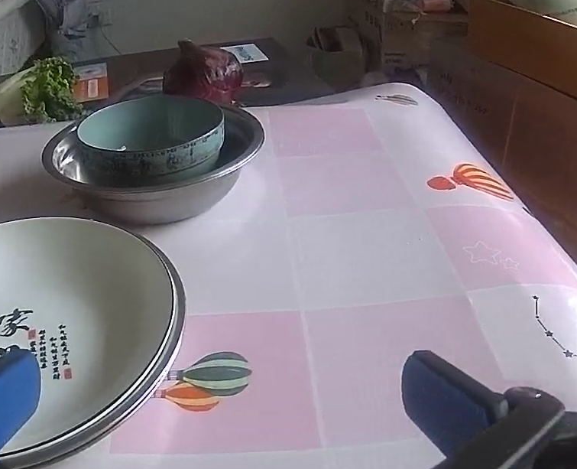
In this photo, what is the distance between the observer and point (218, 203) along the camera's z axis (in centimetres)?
43.9

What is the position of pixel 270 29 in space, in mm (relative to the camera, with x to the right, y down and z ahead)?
(-51, -717, 1928)

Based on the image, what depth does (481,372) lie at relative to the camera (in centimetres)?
29.3

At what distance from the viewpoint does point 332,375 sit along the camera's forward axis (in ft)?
0.966

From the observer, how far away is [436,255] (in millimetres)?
382

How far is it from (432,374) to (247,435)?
16.7 centimetres

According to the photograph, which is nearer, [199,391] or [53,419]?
[53,419]

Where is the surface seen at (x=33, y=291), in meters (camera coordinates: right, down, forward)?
(-0.152, 0.035, 0.320)

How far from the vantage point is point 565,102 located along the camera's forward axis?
0.888 meters

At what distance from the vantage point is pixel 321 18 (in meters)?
1.926

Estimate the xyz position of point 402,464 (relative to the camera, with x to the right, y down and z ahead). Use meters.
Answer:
(0.055, 0.105, 0.247)

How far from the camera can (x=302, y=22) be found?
6.318 feet

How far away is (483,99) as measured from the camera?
106.8 centimetres

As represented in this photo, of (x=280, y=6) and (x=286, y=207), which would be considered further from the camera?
(x=280, y=6)

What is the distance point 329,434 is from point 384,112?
0.408m

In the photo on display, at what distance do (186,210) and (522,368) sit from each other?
0.248m

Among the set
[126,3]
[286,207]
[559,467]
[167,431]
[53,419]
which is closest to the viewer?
[559,467]

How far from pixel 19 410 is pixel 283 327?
0.736ft

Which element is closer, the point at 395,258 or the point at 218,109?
the point at 395,258

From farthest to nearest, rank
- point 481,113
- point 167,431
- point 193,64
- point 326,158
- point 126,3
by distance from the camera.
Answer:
point 126,3, point 481,113, point 193,64, point 326,158, point 167,431

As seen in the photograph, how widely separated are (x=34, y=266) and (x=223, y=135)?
17.3 cm

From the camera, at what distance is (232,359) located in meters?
0.304

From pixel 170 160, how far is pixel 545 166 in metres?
0.809
